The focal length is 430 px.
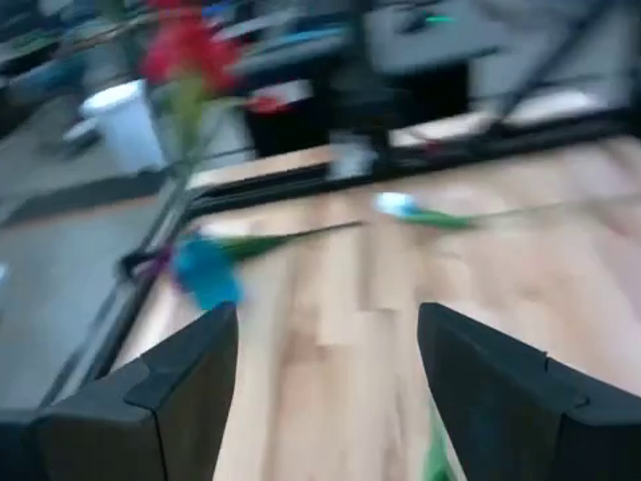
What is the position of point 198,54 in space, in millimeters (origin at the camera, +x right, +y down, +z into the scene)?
(-116, -176, 402)

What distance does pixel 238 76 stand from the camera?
0.966m

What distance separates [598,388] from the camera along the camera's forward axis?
6.7 centimetres

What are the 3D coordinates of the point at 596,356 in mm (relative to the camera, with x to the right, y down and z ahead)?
(247, 104, 402)

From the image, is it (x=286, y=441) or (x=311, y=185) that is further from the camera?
(x=311, y=185)

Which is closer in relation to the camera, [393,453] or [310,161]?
[393,453]

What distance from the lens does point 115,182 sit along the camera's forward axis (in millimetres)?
3282

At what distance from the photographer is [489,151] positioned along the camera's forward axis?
68.4cm

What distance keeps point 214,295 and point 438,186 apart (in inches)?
14.62

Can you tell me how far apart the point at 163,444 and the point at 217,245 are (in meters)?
0.503

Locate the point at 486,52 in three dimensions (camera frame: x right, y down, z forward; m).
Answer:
(0.338, -0.383, 0.906)

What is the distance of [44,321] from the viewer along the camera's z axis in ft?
6.925

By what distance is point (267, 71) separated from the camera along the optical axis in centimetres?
96.3

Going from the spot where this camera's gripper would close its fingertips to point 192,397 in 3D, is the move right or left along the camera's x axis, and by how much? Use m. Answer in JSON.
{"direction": "left", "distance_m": 0.024}

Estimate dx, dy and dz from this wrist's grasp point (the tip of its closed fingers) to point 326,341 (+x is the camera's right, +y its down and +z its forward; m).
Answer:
(0.004, 0.093, 0.378)

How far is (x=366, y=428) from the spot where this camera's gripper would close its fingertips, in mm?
328

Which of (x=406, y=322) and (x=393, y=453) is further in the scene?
(x=406, y=322)

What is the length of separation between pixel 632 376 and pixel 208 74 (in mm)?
465

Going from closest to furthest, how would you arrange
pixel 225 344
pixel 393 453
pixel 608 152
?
pixel 225 344
pixel 393 453
pixel 608 152

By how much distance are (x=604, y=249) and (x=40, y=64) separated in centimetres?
455.1

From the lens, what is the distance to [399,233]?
0.607 m

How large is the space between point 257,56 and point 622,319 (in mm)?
882

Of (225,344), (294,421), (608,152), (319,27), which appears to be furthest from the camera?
(319,27)

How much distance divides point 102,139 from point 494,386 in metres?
4.773

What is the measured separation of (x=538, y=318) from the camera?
1.463 ft

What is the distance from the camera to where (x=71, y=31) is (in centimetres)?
415.1

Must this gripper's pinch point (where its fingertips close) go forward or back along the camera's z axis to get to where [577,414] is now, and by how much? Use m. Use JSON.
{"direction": "back", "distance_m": 0.051}
